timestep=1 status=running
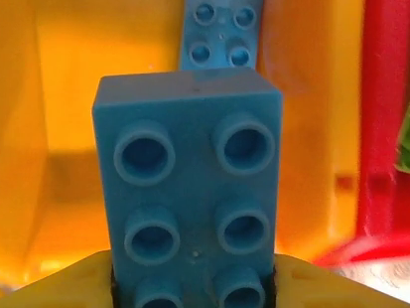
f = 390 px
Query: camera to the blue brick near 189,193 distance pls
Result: approximately 70mm
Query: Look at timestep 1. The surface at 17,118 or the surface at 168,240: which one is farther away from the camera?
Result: the surface at 17,118
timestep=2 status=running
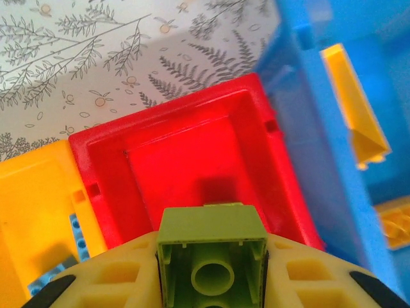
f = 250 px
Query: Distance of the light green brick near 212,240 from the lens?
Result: approximately 74mm
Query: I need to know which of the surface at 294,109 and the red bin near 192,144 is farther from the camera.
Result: the red bin near 192,144
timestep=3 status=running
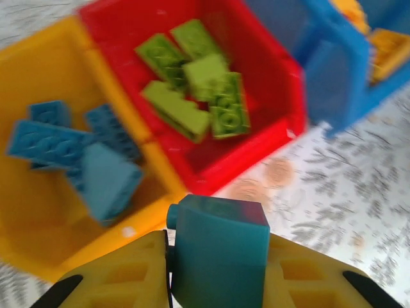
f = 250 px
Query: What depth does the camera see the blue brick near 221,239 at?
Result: approximately 70mm
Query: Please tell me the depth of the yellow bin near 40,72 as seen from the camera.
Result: approximately 211mm
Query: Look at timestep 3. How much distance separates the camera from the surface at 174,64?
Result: approximately 251mm
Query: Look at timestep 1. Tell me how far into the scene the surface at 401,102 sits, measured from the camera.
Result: approximately 111mm
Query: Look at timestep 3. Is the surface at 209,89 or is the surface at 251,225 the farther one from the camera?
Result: the surface at 209,89
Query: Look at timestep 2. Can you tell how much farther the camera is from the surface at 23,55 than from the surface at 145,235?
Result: approximately 133mm
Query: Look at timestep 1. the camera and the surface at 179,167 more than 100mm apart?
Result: no
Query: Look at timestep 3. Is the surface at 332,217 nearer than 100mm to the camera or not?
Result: no
